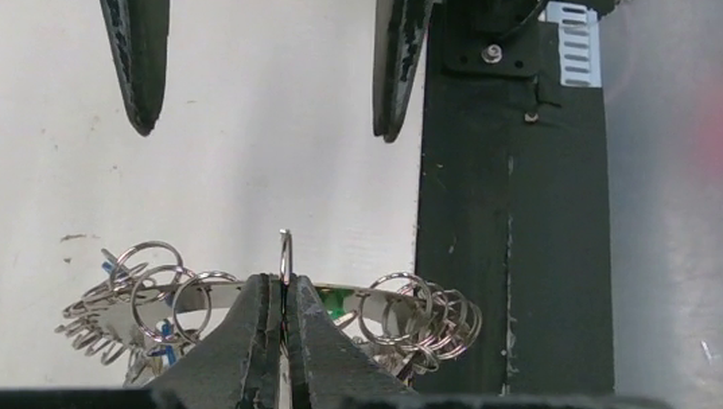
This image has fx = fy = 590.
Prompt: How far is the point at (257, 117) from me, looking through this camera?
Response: 41.4 cm

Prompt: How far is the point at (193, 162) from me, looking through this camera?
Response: 39.9 cm

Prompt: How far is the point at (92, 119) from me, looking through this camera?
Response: 40.1 cm

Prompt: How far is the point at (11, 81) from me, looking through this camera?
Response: 40.4 cm

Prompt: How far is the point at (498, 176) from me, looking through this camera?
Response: 42.0 cm

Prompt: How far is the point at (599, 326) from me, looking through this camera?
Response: 39.4 cm

